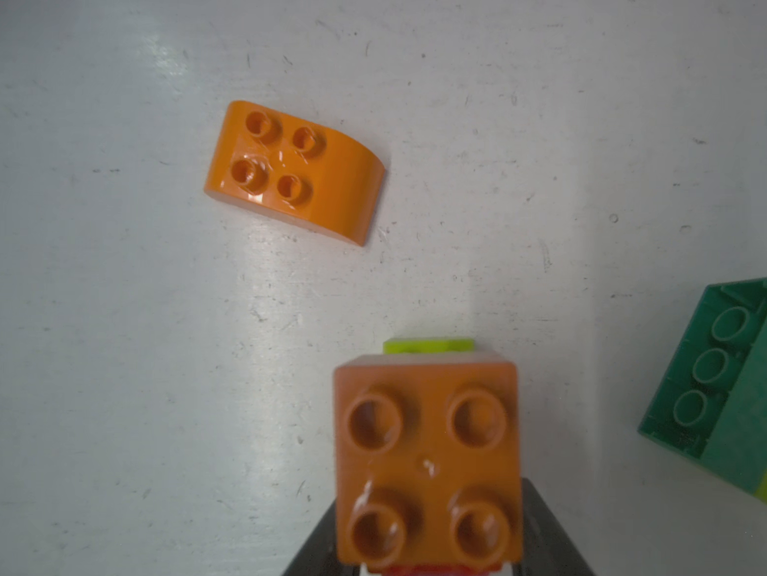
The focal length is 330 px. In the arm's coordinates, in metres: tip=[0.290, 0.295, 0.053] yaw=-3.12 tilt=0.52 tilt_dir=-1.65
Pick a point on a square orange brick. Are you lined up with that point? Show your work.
Square orange brick: at (425, 448)
Going straight down, the gripper lands at: (416, 450)
Offset right in the picture ≈ -0.004 m
Offset up in the picture ≈ 0.024 m
Picture right, in the arm's axes = (cos(yaw), sin(yaw)) = (cos(-3.12), sin(-3.12)) = (-1.000, -0.022)
Picture up, in the arm's axes = (-sin(yaw), cos(yaw)) = (0.022, -1.000)
Move = offset right * picture right + offset up * picture up = -0.004 * (-1.000, -0.022) + 0.024 * (0.022, -1.000) = (0.005, -0.024) m
Goal = tip + move = (0.290, 0.295) + (0.005, -0.024) = (0.295, 0.271) m
Length of the move = sqrt(0.005^2 + (-0.024)^2) = 0.025 m
Lined up (within 0.02 m)? 0.025 >= 0.02, so no
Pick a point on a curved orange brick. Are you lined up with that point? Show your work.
Curved orange brick: at (295, 170)
Going straight down, the gripper lands at: (416, 450)
Offset right in the picture ≈ -0.046 m
Offset up in the picture ≈ 0.097 m
Picture right, in the arm's axes = (cos(yaw), sin(yaw)) = (cos(-3.12), sin(-3.12)) = (-1.000, -0.022)
Picture up, in the arm's axes = (-sin(yaw), cos(yaw)) = (0.022, -1.000)
Move = offset right * picture right + offset up * picture up = -0.046 * (-1.000, -0.022) + 0.097 * (0.022, -1.000) = (0.048, -0.096) m
Goal = tip + move = (0.290, 0.295) + (0.048, -0.096) = (0.338, 0.199) m
Length of the move = sqrt(0.048^2 + (-0.096)^2) = 0.107 m
Lined up (within 0.02 m)? 0.107 >= 0.02, so no
